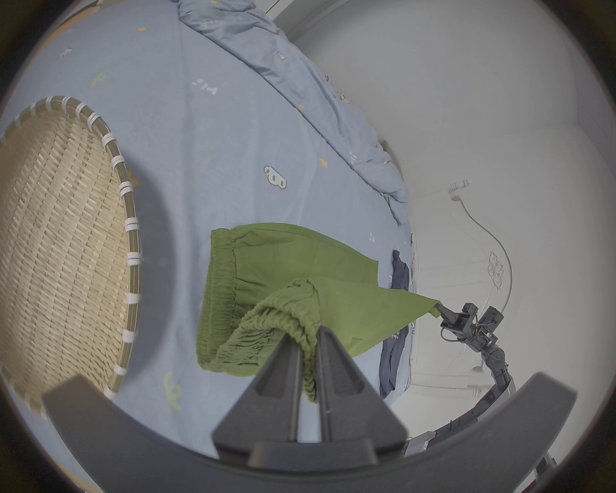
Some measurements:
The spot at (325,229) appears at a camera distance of 14.7 in.
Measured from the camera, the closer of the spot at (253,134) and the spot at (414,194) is the spot at (253,134).
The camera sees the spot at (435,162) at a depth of 46.7 in.
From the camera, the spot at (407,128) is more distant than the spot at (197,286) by 38.4 in.
